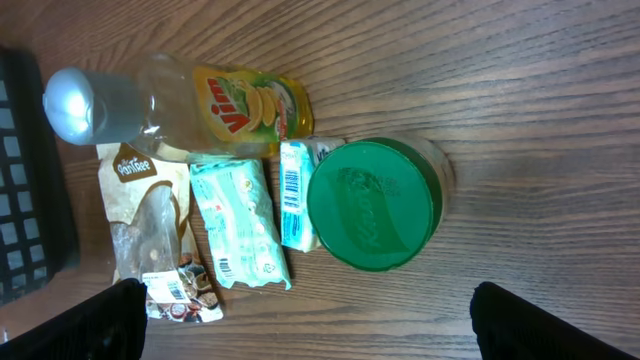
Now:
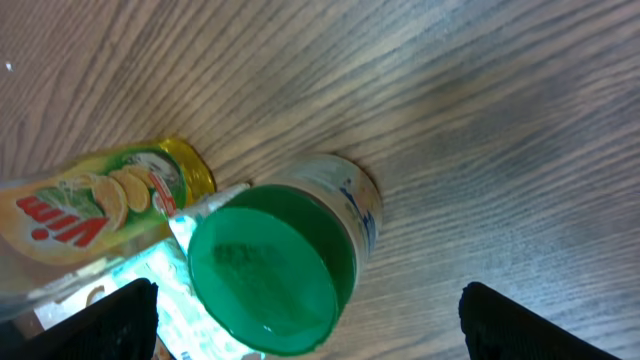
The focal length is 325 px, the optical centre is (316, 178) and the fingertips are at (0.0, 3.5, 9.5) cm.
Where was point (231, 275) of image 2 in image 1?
[345, 193]
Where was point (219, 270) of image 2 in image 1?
[336, 186]
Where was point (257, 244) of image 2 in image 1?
[381, 175]
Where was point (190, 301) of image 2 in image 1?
[251, 217]
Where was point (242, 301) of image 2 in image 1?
[343, 216]
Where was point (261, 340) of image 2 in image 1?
[344, 251]
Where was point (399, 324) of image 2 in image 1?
[420, 300]
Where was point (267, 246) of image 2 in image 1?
[390, 179]
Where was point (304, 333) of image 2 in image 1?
[385, 255]
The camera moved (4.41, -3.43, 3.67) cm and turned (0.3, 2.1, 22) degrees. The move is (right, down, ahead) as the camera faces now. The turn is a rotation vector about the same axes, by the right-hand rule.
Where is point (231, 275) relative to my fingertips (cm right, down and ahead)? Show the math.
In image 1: (345, 193)
Lens distortion: small
Without the rotation = (345, 193) rotated by (-0.3, -2.1, -22) degrees = (337, 185)
Disparity in x = 337 - 231 = 106 px
Pixels from centre = 337 - 316 = 21 px
Depth = (focal length · move right - pixels from centre · move ahead) / disparity = (325 · 4.41 - 21 · 3.67) / 106 = (1433.25 - 77.07) / 106 = 1356.18 / 106 = 12.8 cm
Right of the camera = (x - centre x) · depth / focal length = (231 - 316) · 12.8 / 325 = -3.3 cm
Down from the camera = (y - centre y) · depth / focal length = (275 - 178) · 12.8 / 325 = 3.8 cm
From the fingertips = (right, down, depth) - fingertips = (-3.3, 3.8, 12.8) - (0.0, 3.5, 9.5) = (-3.3, 0.3, 3.3) cm
If I closed now, would that point be between the fingertips? no
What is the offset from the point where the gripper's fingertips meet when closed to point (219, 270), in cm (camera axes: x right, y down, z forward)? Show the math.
In image 1: (336, 186)
Lens distortion: small
Without the rotation = (336, 186) rotated by (-0.3, -2.1, -22) degrees = (326, 182)
Disparity in x = 326 - 219 = 107 px
Pixels from centre = 326 - 316 = 10 px
Depth = (focal length · move right - pixels from centre · move ahead) / disparity = (325 · 4.41 - 10 · 3.67) / 107 = (1433.25 - 36.7) / 107 = 1396.55 / 107 = 13.1 cm
Right of the camera = (x - centre x) · depth / focal length = (219 - 316) · 13.1 / 325 = -3.9 cm
Down from the camera = (y - centre y) · depth / focal length = (270 - 178) · 13.1 / 325 = 3.7 cm
From the fingertips = (right, down, depth) - fingertips = (-3.9, 3.7, 13.1) - (0.0, 3.5, 9.5) = (-3.9, 0.2, 3.6) cm
If I closed now, would that point be between the fingertips? no
